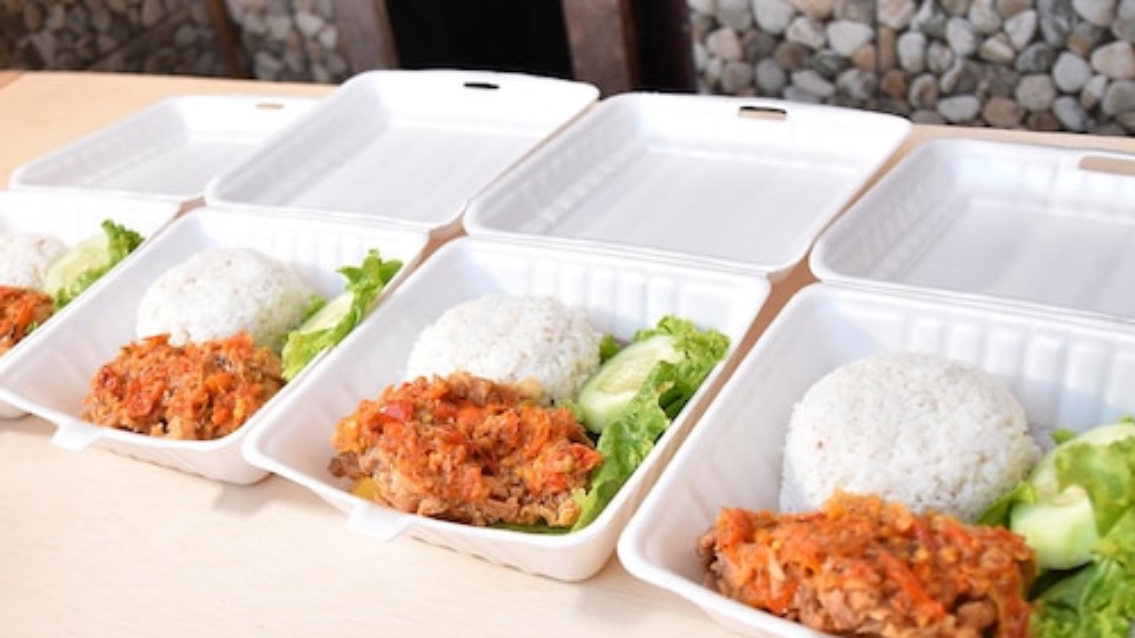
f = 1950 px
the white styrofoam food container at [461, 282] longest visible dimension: 26.3cm
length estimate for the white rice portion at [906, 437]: 10.4cm
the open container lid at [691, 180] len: 24.1cm
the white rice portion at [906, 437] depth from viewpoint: 82.5cm
